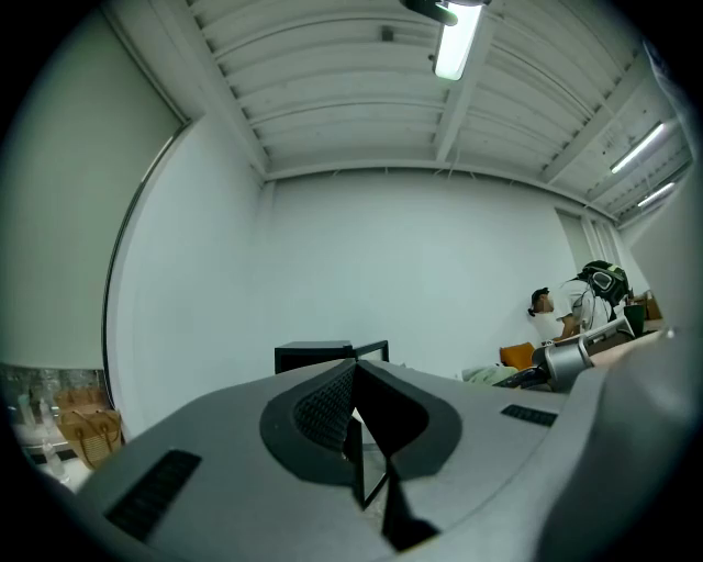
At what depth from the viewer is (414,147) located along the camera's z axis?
147.0cm

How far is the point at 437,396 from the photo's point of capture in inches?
2.36

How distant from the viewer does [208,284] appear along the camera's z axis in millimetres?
924

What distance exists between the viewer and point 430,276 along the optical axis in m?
1.36

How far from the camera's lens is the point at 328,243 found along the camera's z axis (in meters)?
1.46

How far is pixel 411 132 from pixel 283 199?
149.8cm

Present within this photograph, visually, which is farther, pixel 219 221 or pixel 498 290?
pixel 498 290

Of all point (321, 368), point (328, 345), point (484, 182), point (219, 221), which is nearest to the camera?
point (321, 368)

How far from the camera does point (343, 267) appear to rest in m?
1.40

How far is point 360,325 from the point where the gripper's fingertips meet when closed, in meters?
1.22

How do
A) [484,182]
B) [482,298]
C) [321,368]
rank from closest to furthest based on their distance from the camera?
[321,368], [482,298], [484,182]

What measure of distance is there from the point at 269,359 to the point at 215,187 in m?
1.46

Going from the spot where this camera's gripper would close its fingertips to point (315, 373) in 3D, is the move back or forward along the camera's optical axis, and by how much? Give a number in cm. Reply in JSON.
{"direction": "back", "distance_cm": 2.4}

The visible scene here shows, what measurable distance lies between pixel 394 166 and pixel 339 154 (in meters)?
0.59

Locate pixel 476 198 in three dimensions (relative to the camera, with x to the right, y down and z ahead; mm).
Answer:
(1398, -932, 1536)

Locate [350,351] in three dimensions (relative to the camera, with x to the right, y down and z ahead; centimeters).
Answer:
(-1.4, 32.8, 71.0)

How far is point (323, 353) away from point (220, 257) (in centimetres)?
105.0

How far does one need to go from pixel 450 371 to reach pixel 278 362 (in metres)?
1.32

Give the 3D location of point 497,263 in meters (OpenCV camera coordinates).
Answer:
(1.442, -0.154, 1.367)

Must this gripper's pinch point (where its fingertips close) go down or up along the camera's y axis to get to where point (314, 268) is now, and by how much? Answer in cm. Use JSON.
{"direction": "up", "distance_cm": 14.7}

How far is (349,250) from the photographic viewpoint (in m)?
1.43

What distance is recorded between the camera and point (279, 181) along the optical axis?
166.5 centimetres

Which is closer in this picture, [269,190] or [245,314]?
[245,314]

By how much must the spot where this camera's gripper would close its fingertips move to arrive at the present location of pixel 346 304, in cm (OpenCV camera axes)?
(-6.9, 15.3, 122.0)

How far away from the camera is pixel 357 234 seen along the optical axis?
4.820 ft

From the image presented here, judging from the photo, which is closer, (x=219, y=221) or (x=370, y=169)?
(x=219, y=221)

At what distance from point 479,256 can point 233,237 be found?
2249mm
